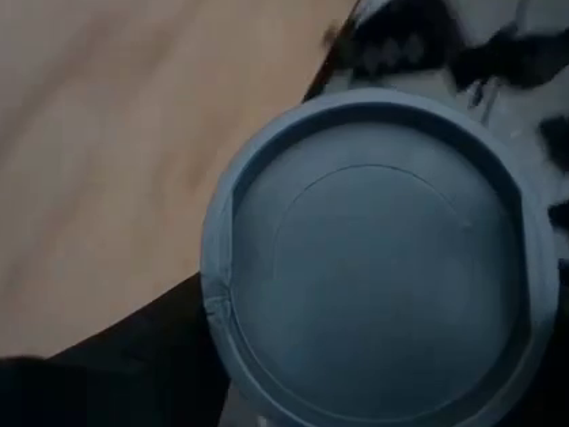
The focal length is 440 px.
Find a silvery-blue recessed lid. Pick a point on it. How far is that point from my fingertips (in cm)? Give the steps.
Where the fingertips would meet: at (369, 279), depth ≈ 11.0 cm
Silvery-blue recessed lid: at (378, 265), depth ≈ 9.1 cm
Ahead = object depth - fingertip depth = 9.1 - 11.0 = -1.9 cm
Right of the fingertips ≈ 0.0 cm
Down from the fingertips ≈ -0.6 cm
Distance = √(ahead² + right² + down²) = √((-1.9)² + 0.0² + (-0.6)²) = 2.0 cm
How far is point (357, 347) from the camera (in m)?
0.088
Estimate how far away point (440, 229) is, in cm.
9.1
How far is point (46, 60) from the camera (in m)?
0.325
